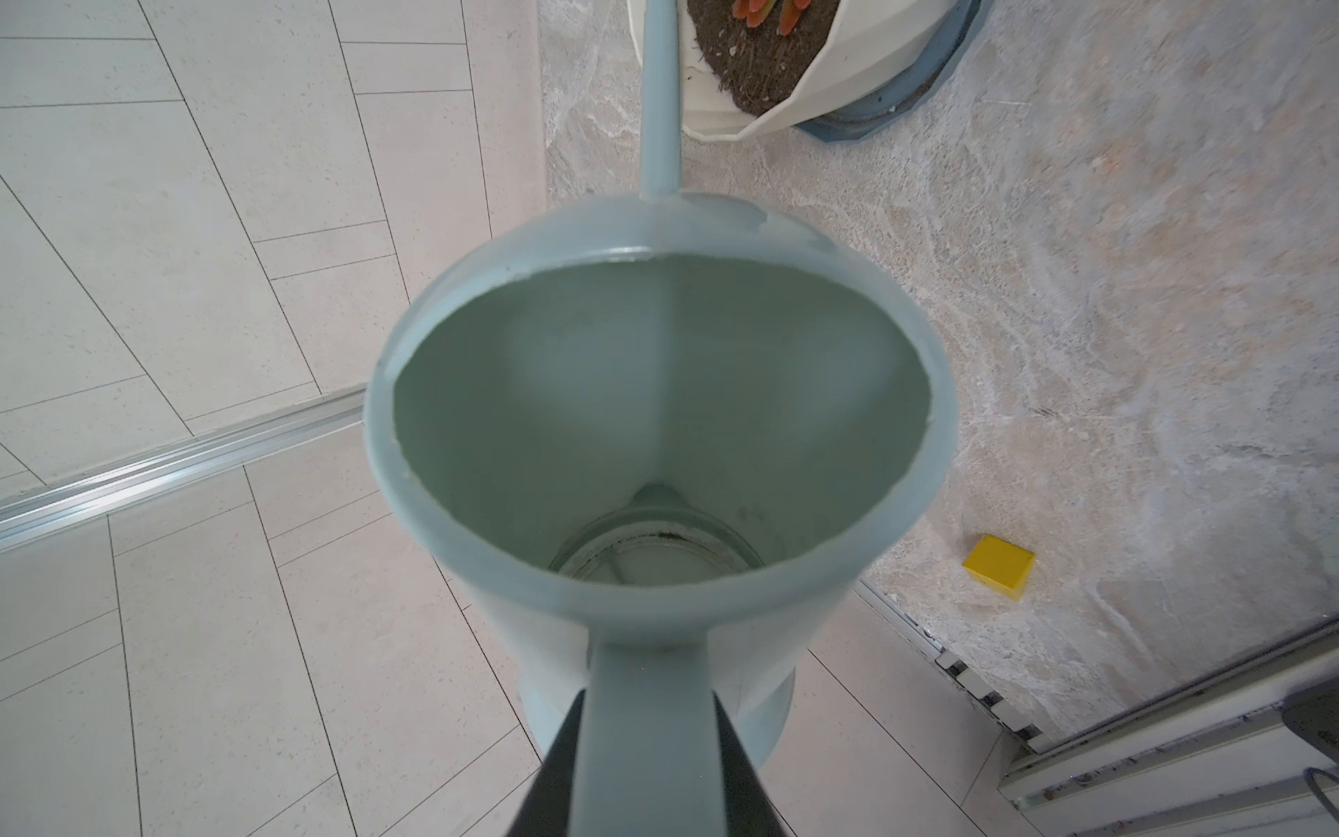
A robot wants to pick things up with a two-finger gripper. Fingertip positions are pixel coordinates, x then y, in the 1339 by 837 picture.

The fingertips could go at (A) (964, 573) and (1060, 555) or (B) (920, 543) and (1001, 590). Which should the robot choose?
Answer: A

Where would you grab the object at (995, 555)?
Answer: [[958, 539], [1048, 592]]

